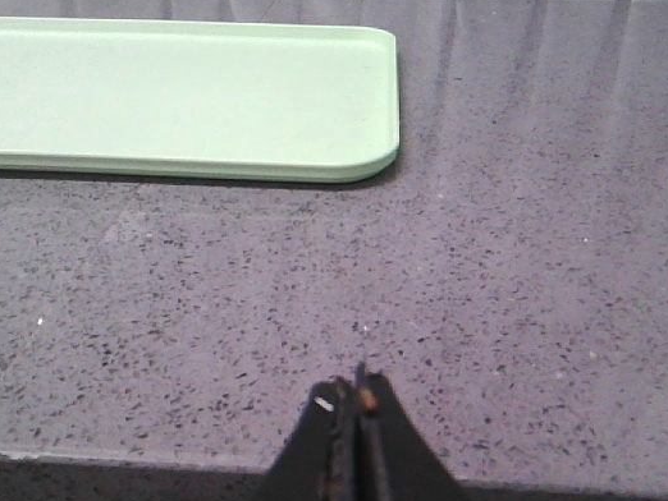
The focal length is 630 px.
Tell me which of the spot at column 163, row 441 and the spot at column 123, row 327 sits nearer to the lens. the spot at column 163, row 441
What is the true 3D distance from the spot at column 220, row 368 to the spot at column 90, row 355? 4.4 cm
Need the closer of the spot at column 517, row 444 and the spot at column 507, row 257 to the camera. the spot at column 517, row 444
Can you tell how far the spot at column 612, row 423 is from the camera? 18.6 cm
Based on this photo, what's the distance between the spot at column 163, row 441 and the spot at column 507, row 257? 15.4 cm
So is the spot at column 220, row 368 further from the camera than 9.3 cm, would you say? yes
